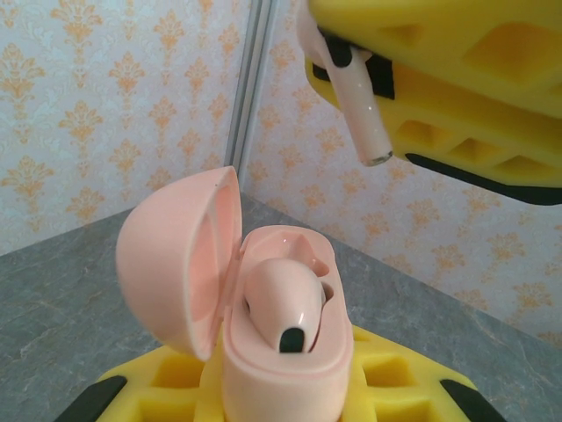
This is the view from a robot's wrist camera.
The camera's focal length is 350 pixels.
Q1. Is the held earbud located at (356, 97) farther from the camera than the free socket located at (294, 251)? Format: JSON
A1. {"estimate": false}

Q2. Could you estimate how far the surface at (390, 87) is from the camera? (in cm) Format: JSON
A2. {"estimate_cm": 6.4}

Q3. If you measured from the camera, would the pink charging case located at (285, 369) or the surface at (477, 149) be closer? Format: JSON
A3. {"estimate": "pink charging case located at (285, 369)"}

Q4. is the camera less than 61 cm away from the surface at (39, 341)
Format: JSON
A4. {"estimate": true}

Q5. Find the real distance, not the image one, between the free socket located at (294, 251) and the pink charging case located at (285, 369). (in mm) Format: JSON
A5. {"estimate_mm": 36}

